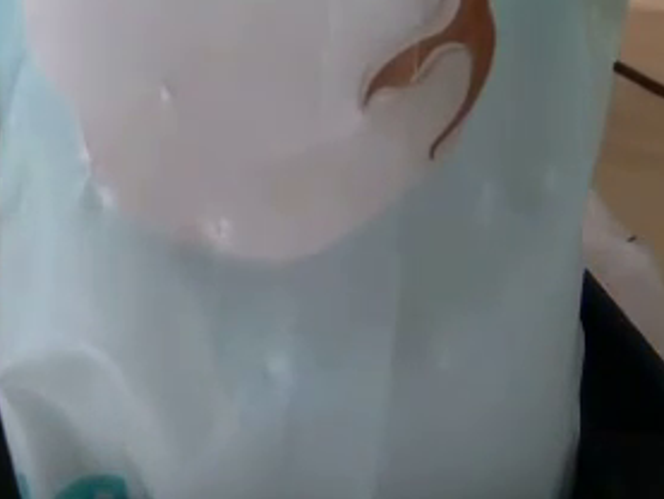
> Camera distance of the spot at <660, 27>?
about 426 mm
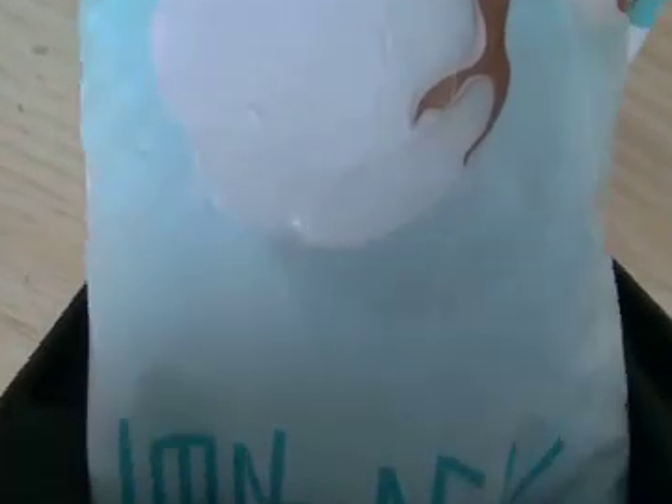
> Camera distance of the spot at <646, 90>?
about 142 mm
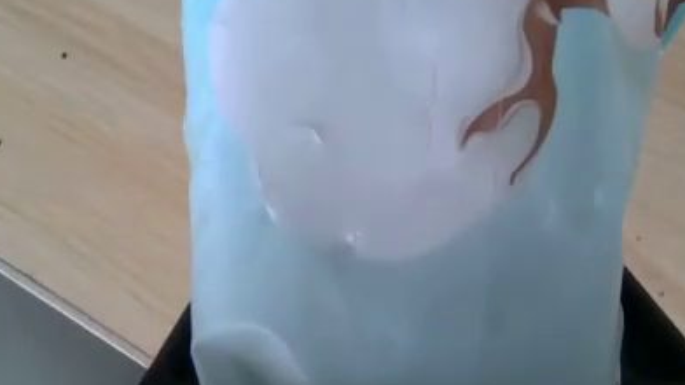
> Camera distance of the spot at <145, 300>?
about 261 mm
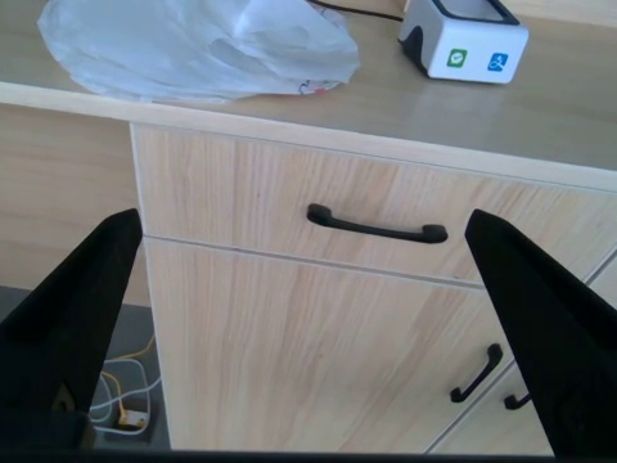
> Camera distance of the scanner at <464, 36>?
about 388 mm
